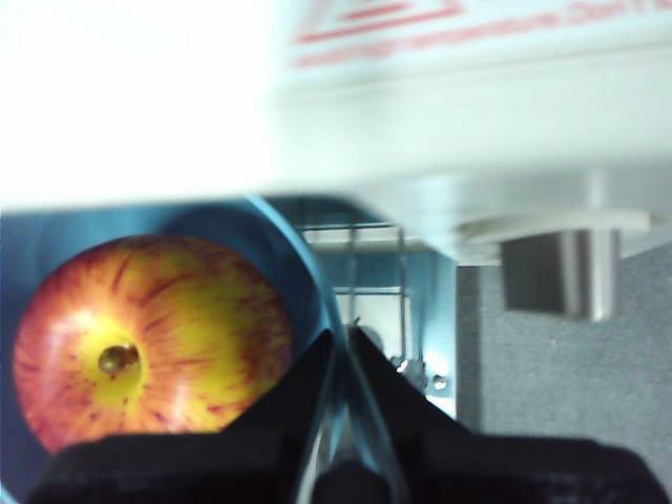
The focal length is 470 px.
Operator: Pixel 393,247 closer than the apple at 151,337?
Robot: No
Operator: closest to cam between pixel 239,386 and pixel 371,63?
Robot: Pixel 371,63
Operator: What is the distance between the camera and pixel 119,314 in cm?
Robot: 11.4 centimetres
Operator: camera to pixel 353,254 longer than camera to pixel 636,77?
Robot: Yes
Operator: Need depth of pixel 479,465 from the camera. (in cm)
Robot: 5.4 centimetres
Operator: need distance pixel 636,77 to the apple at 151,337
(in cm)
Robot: 10.6 centimetres
